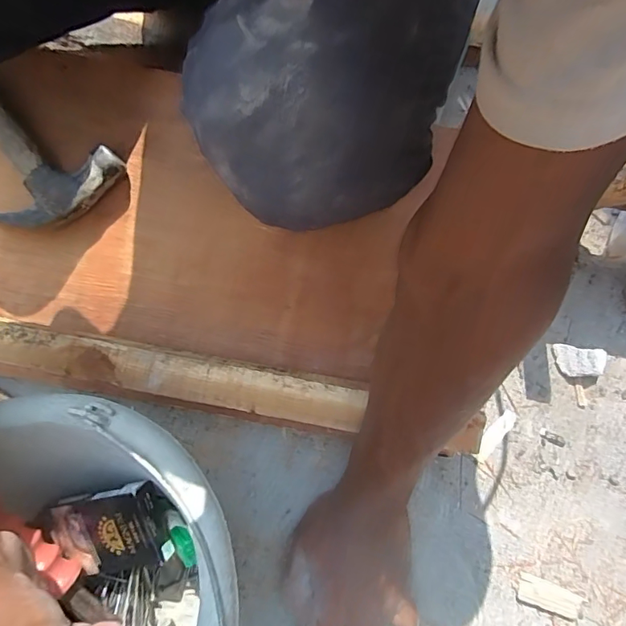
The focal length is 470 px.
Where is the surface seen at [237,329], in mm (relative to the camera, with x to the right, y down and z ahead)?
(-73, 17, 460)

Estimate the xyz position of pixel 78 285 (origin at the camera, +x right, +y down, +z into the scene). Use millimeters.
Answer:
(-224, -26, 461)

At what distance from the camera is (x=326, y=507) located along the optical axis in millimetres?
401

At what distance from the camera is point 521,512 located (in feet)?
1.469

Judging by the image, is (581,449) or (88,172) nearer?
(88,172)

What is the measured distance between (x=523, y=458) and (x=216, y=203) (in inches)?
15.46

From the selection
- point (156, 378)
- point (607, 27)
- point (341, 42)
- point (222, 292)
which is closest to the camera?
point (607, 27)

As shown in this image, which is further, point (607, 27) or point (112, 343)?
point (112, 343)

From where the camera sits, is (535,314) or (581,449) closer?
(535,314)

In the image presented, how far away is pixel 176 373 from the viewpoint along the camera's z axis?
0.406m

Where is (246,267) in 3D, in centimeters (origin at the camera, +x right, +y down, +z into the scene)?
(-6.4, -4.4, 45.7)

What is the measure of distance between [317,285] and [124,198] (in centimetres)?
20.0

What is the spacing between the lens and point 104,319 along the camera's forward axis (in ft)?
1.523

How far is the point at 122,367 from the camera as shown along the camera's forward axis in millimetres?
408

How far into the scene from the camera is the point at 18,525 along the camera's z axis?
0.349 m

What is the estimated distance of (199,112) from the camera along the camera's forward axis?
0.228 m

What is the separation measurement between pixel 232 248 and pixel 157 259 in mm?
73

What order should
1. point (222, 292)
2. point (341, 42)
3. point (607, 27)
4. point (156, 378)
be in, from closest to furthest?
point (607, 27) < point (341, 42) < point (156, 378) < point (222, 292)

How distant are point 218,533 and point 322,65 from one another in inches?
10.33

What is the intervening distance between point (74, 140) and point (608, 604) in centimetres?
65.2

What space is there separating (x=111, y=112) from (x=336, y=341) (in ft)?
0.996

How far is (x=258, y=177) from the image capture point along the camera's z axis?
0.239 meters

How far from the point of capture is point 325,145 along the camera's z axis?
222 mm
